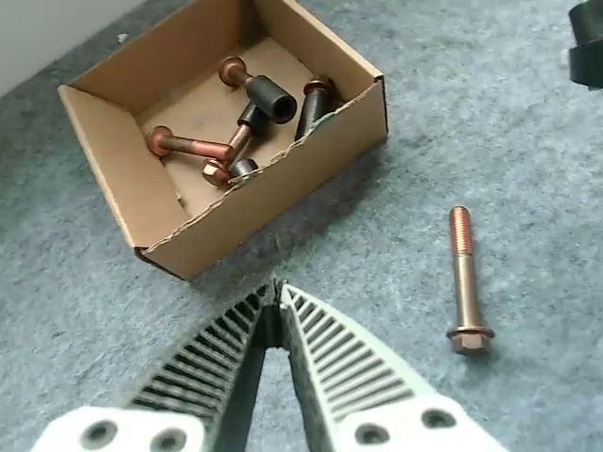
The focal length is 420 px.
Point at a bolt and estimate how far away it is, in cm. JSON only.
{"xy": [461, 279], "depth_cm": 20.4}
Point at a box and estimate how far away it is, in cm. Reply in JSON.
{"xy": [104, 160], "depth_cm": 24.3}
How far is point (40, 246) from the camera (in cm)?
29.6
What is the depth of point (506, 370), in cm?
19.1
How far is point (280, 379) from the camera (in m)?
0.215
